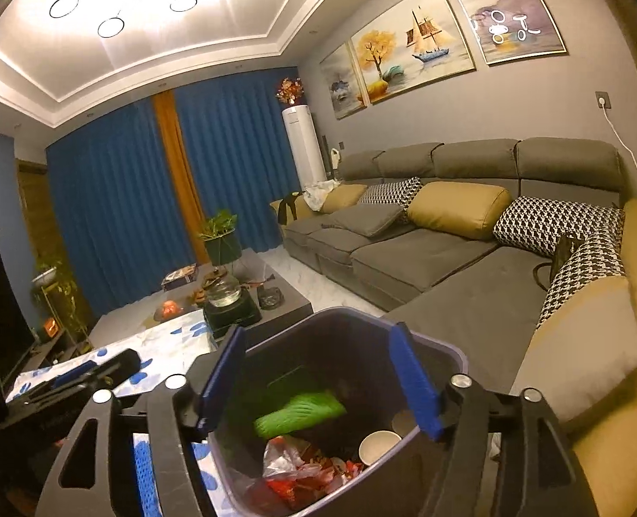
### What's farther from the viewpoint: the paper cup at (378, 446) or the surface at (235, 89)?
The surface at (235, 89).

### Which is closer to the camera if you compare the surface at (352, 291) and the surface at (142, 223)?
The surface at (352, 291).

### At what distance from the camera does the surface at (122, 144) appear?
Around 2.37 meters.

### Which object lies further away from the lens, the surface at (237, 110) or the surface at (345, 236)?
The surface at (237, 110).

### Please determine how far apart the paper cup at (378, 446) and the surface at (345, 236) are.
Around 1.52 meters.

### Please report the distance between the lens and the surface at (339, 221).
Around 1.92 meters.

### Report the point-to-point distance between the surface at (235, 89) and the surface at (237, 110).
Around 0.30 meters.

